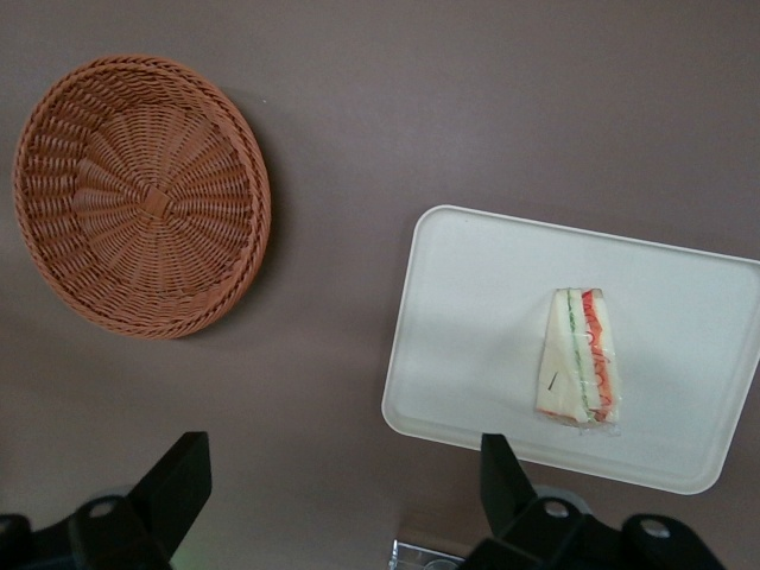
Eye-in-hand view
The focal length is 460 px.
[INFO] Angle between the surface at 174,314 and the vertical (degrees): 31
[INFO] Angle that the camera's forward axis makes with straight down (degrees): 11
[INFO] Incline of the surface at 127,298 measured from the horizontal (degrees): 52
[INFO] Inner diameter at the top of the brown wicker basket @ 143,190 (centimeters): 27.2
